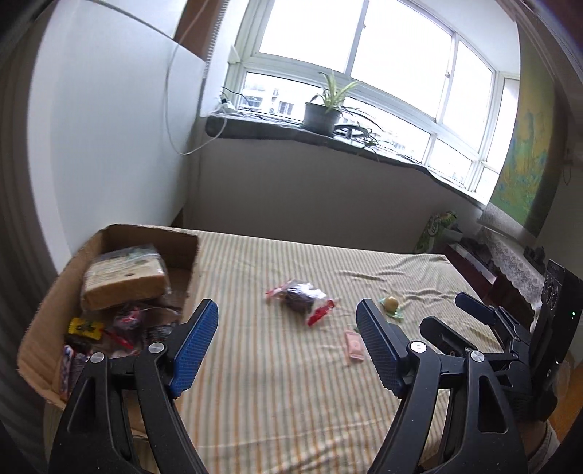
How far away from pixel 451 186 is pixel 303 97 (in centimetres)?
104.7

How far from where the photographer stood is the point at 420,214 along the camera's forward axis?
920mm

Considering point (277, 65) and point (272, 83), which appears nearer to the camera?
point (277, 65)

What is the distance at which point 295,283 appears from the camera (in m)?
0.339

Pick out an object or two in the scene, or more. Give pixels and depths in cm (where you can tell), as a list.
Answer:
- cardboard box [109,233]: 25.2 cm
- green wrapper [391,304]: 32.5 cm
- clear red-edged wrapper [300,297]
- pink packet [353,346]: 25.6 cm
- wrapped loaf-like pack [123,277]: 19.8 cm

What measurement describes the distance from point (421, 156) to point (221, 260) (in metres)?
1.866

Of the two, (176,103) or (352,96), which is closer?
(176,103)

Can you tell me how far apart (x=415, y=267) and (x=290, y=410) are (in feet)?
1.411

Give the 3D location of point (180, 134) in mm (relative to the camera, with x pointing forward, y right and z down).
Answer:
(523, -299, -302)

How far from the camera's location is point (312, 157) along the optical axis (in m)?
0.737

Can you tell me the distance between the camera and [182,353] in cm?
7.0

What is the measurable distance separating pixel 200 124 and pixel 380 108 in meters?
1.293

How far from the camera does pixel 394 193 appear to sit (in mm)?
843

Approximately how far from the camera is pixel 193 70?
0.442 meters

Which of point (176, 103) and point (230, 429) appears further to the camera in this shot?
point (176, 103)

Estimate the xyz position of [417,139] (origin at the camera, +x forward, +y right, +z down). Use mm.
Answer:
(1452, 1053, -836)

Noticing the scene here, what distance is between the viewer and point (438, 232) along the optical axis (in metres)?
0.885

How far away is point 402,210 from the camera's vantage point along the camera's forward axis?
0.895m
